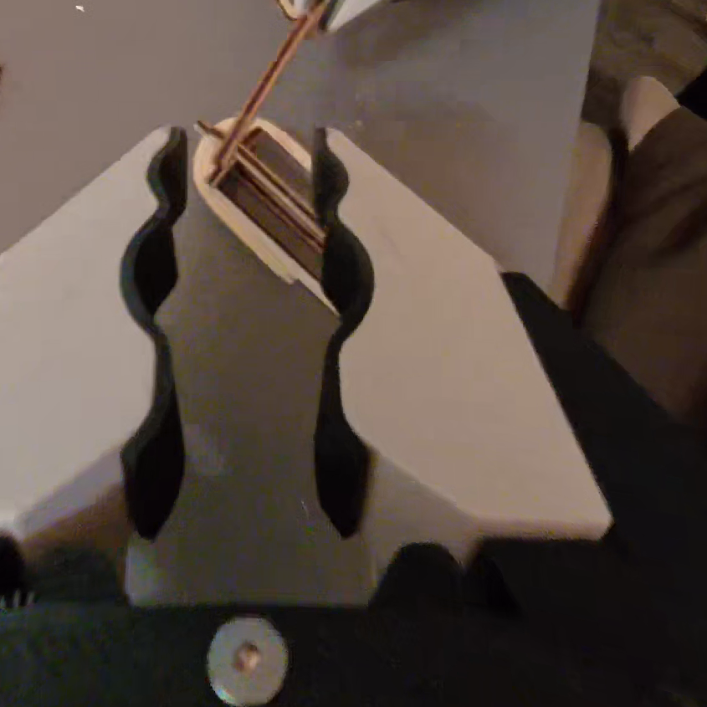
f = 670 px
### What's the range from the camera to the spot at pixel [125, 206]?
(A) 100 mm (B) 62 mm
A

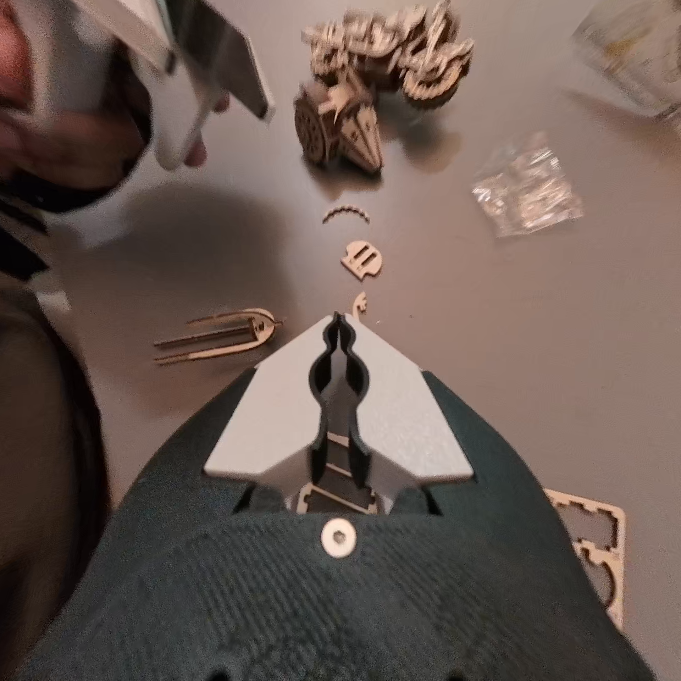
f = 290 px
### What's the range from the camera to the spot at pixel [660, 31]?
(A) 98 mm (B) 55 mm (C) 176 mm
C

